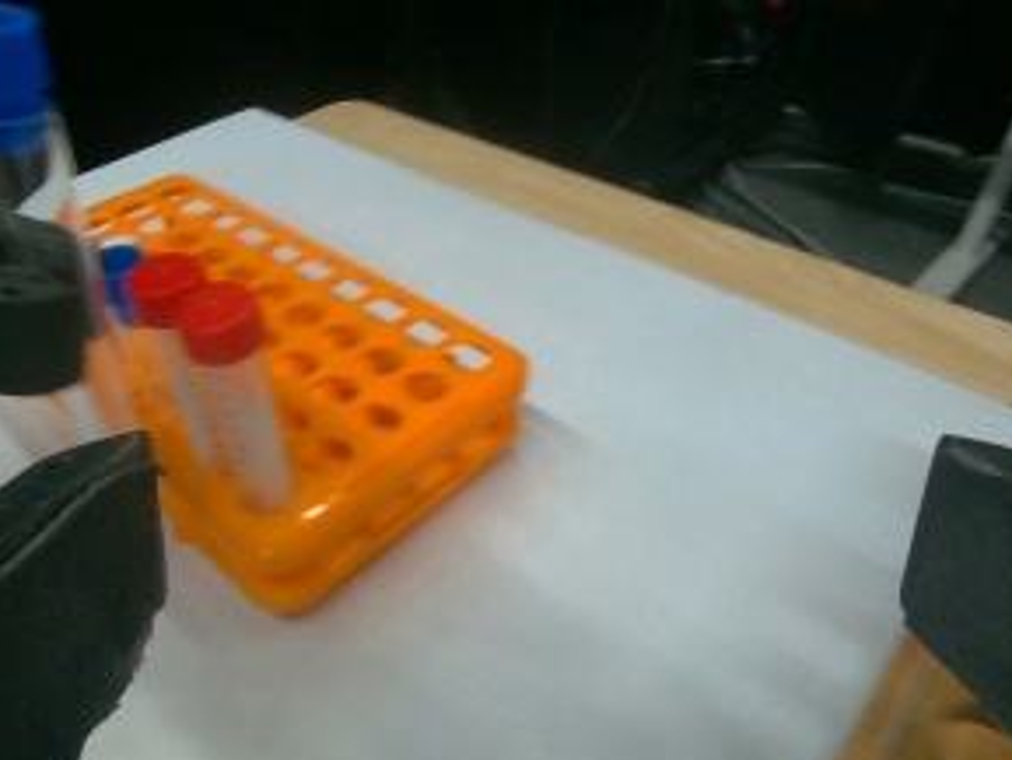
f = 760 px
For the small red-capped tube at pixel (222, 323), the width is 17 millimetres.
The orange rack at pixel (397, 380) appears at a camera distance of 271 millimetres.
